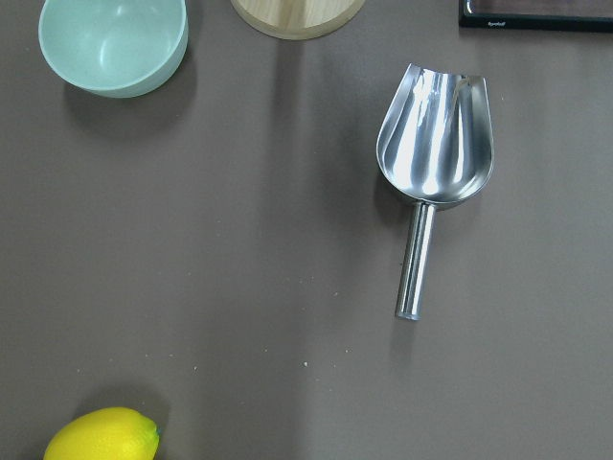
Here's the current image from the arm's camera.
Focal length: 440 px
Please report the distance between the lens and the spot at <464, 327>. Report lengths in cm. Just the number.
38.0
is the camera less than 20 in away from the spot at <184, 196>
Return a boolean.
true
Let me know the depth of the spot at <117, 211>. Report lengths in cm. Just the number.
41.8
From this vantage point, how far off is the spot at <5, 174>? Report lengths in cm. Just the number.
43.2
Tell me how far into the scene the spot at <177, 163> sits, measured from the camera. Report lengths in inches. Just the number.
16.7
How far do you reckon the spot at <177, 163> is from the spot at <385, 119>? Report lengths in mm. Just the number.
198
